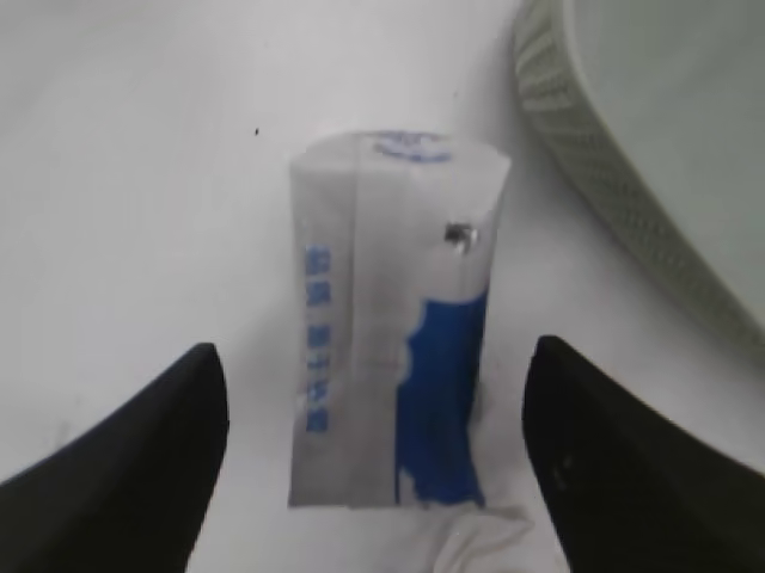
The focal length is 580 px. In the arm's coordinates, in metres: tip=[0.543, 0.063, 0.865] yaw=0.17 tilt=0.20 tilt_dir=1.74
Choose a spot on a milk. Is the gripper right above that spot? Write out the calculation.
Milk: pixel (390, 321)
Spot straight below the gripper: (379, 387)
Offset right in the picture ≈ 0.001 m
Offset up in the picture ≈ 0.018 m
Picture right, in the arm's axes = (cos(yaw), sin(yaw)) = (cos(0.17), sin(0.17)) = (0.986, 0.169)
Picture up, in the arm's axes = (-sin(yaw), cos(yaw)) = (-0.169, 0.986)
Move = offset right × picture right + offset up × picture up = 0.001 × (0.986, 0.169) + 0.018 × (-0.169, 0.986) = (-0.002, 0.018) m
Target = tip + move = (0.543, 0.063) + (-0.002, 0.018) = (0.541, 0.081) m
Length of the move = √((-0.002)² + 0.018²) = 0.018 m
Lined up (within 0.02 m)? 0.018 < 0.02, so yes
